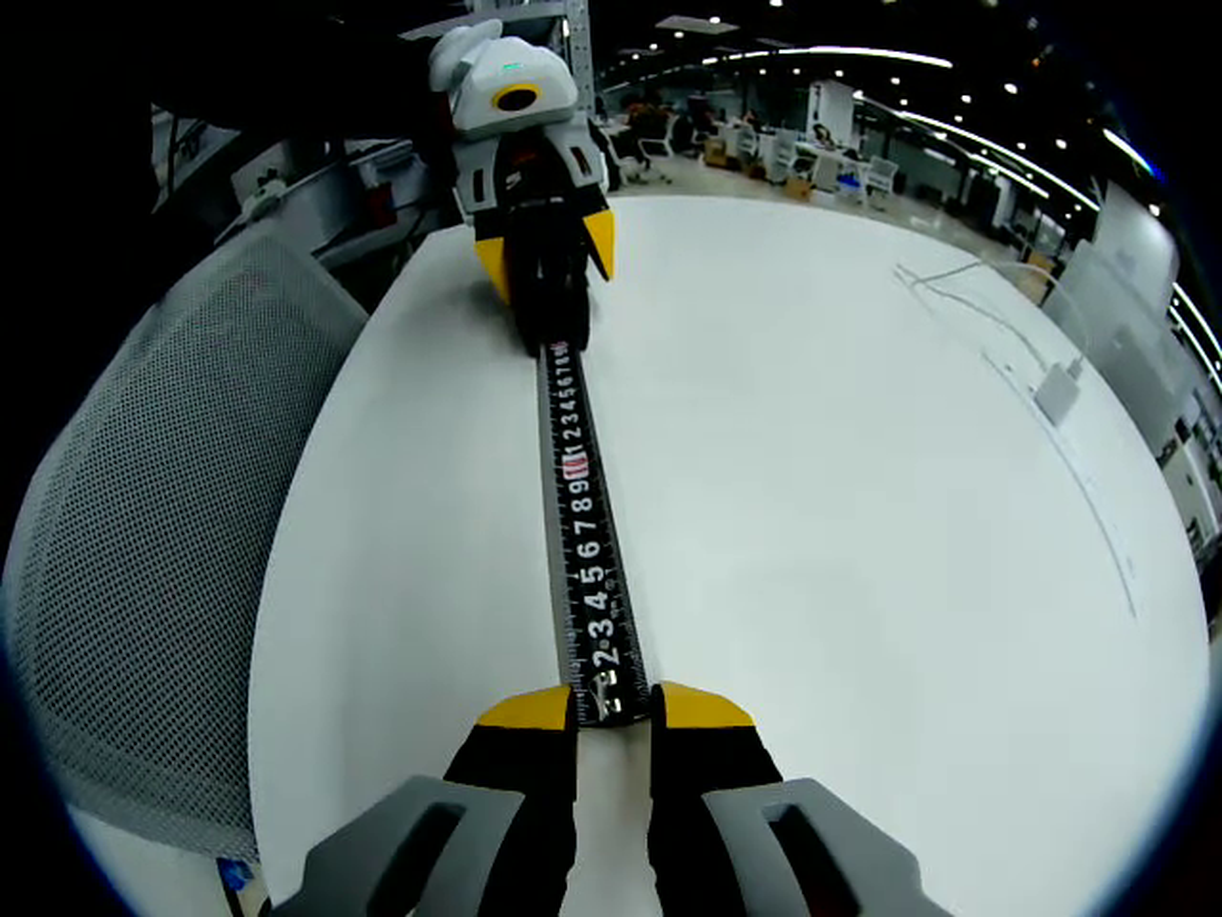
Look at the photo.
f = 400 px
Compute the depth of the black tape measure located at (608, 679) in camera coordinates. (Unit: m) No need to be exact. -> around 0.12 m
